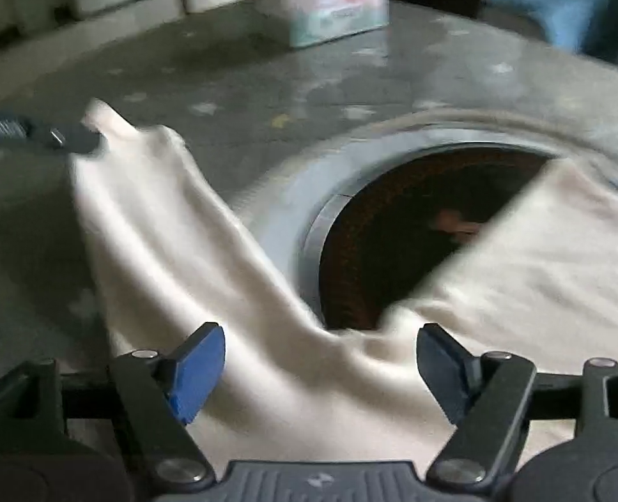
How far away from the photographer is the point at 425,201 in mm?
262

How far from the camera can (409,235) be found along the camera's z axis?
0.800 feet

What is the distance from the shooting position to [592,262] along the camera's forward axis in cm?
21.3

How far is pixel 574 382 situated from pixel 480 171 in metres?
0.22

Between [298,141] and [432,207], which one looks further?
[298,141]

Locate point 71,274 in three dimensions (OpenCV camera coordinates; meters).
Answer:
(-0.128, 0.014, 0.234)

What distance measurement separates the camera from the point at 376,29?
1.491 ft

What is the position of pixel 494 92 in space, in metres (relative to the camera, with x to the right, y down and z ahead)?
(0.150, -0.126, 0.347)

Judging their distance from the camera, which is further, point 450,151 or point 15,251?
point 450,151

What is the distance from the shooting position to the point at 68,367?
7.60 inches

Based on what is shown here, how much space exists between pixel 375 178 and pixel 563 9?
1.16m

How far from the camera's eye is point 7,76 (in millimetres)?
2891

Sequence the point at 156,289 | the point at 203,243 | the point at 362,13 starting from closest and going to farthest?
1. the point at 156,289
2. the point at 203,243
3. the point at 362,13

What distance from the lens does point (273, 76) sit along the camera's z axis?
38.4 centimetres

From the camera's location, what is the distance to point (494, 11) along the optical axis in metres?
1.07

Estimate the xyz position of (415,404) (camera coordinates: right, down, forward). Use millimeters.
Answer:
(39, 58, 169)

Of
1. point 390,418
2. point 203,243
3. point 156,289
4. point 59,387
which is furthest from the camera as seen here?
point 203,243

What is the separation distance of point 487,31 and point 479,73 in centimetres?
11.8

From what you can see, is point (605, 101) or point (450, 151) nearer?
point (450, 151)

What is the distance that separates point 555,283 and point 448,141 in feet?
0.44

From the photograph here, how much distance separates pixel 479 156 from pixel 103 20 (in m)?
3.89

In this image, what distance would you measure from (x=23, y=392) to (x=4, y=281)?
20.0 cm

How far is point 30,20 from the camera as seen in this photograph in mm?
3428
